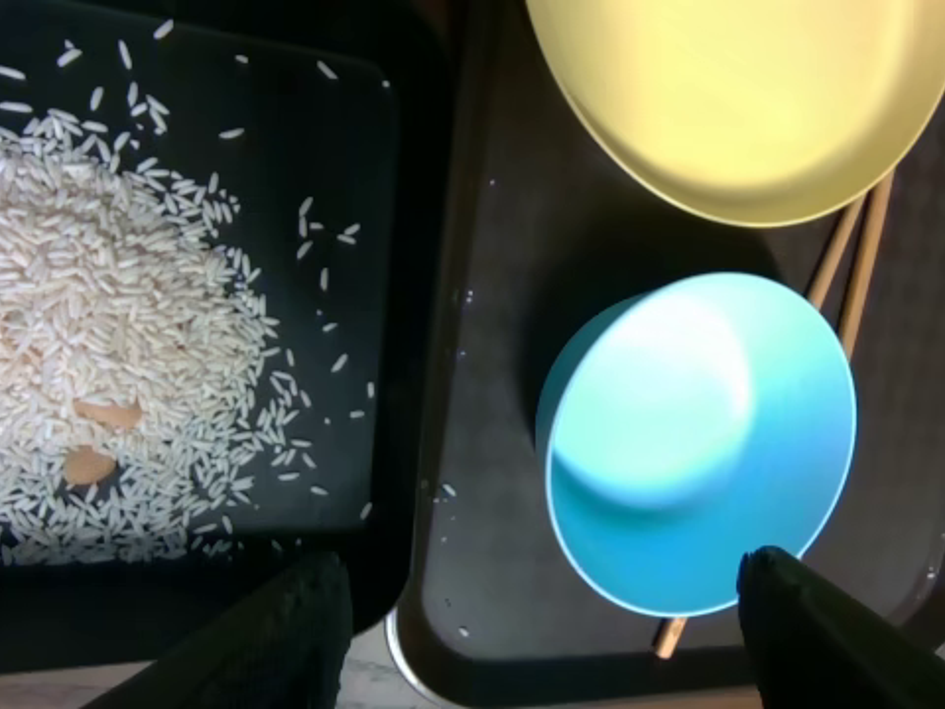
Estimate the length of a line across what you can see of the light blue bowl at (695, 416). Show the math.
Actual span ≈ 11.5 cm
Opposite edges: (548, 475), (855, 414)
Apparent span = √((855 − 548)² + (475 − 414)²) = 313 px
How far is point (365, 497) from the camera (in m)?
0.226
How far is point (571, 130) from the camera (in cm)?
22.7
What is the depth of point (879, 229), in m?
0.278
